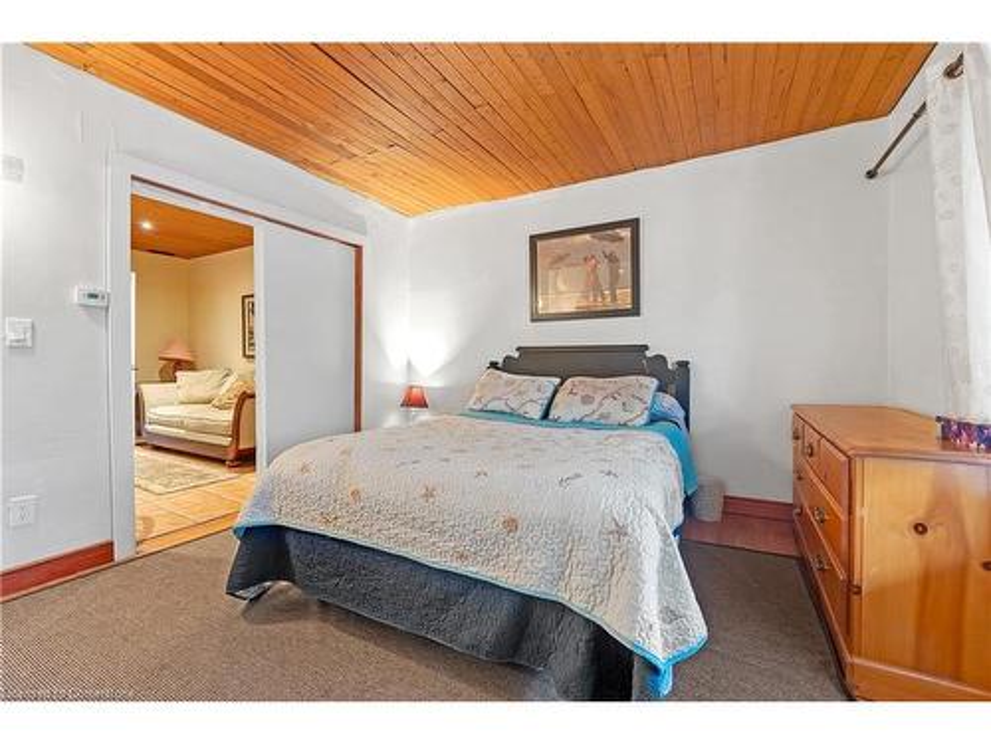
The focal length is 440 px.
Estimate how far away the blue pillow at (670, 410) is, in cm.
272.0
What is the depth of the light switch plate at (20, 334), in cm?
184.7
